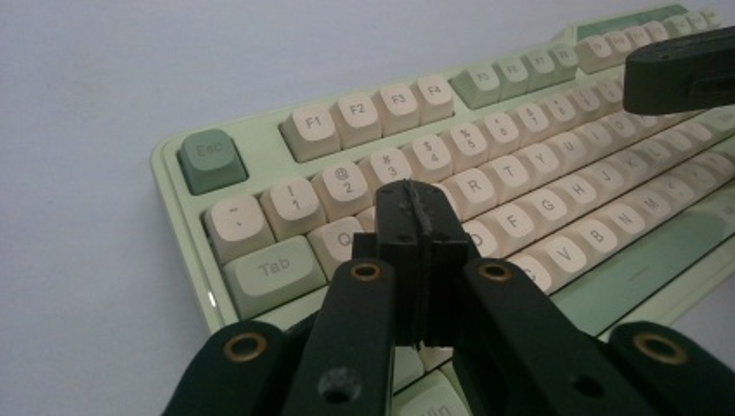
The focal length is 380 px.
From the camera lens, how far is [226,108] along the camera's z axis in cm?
18.7

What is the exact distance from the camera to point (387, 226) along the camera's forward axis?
8.6cm

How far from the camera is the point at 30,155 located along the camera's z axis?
15.5 centimetres

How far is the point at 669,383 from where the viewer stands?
50 mm

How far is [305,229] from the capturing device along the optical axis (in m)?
0.12

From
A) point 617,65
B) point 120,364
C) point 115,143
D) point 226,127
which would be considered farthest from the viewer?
point 617,65

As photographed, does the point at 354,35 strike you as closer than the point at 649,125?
No

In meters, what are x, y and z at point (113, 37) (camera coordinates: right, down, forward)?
(-0.136, -0.092, 0.200)

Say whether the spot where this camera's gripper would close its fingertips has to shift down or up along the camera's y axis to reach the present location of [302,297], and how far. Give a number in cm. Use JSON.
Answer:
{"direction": "down", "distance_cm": 2.5}

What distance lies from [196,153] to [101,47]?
129 millimetres

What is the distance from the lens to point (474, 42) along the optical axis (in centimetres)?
25.7

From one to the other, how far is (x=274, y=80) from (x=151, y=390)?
154 millimetres

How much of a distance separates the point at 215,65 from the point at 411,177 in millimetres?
134

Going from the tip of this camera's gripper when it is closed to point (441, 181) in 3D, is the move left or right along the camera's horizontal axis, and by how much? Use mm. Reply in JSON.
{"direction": "right", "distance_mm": 19}

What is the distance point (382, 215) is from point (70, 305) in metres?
0.12

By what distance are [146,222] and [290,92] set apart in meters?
0.10

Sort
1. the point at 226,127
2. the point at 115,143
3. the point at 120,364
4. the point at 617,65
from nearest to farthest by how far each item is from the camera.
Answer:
the point at 120,364 → the point at 226,127 → the point at 115,143 → the point at 617,65

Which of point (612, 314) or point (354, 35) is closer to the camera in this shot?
point (612, 314)

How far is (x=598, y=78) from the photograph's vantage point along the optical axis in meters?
0.20

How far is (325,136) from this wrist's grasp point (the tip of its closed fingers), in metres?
0.05

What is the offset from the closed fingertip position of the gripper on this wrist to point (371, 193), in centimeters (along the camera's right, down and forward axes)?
(-0.8, -0.7, 2.3)

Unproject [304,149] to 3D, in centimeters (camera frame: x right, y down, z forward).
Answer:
(-2.3, -2.1, 13.7)

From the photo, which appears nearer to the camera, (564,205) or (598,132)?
(564,205)

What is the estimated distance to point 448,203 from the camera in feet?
0.31

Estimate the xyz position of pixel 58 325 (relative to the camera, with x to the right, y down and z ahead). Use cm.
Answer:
(-10.3, 3.9, 12.4)

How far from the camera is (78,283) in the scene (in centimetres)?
13.2

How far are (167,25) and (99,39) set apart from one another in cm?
3.5
